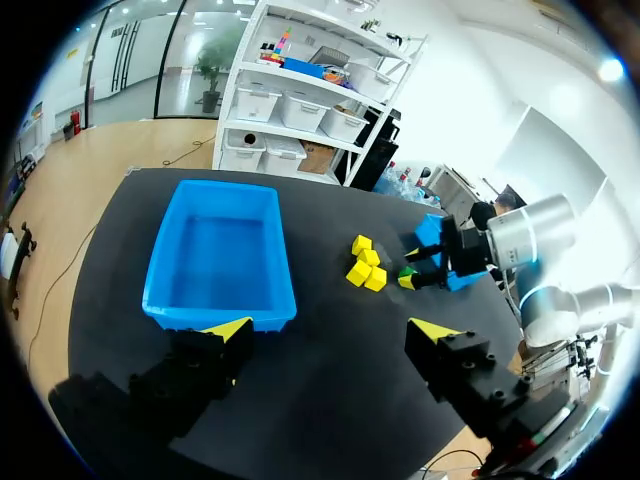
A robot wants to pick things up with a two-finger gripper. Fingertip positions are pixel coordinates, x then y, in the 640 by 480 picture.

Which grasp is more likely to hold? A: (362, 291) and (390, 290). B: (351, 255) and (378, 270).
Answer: B

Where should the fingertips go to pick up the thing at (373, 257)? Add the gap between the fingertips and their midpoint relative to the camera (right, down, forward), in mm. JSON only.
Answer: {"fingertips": [[348, 259], [387, 279]], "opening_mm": 88, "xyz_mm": [74, 48, 398]}

